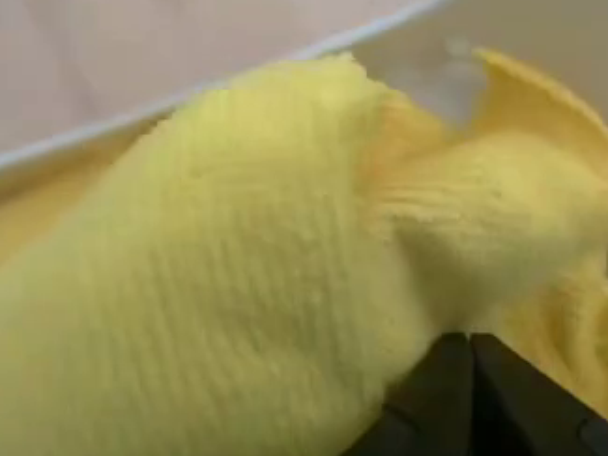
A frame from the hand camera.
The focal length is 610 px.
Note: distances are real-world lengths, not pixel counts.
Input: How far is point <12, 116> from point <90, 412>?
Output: 6.9 centimetres
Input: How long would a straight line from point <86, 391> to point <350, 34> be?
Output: 8.8 centimetres
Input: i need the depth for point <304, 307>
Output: 10.0 centimetres
